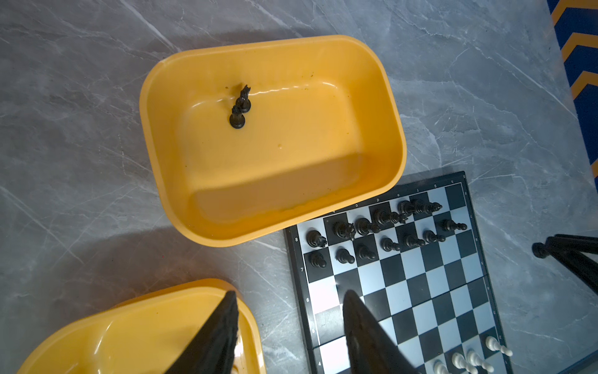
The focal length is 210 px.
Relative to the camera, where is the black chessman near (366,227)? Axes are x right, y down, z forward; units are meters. (0.087, 0.050, 0.247)
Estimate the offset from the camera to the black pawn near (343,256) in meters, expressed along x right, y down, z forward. (0.059, 0.079, 0.241)
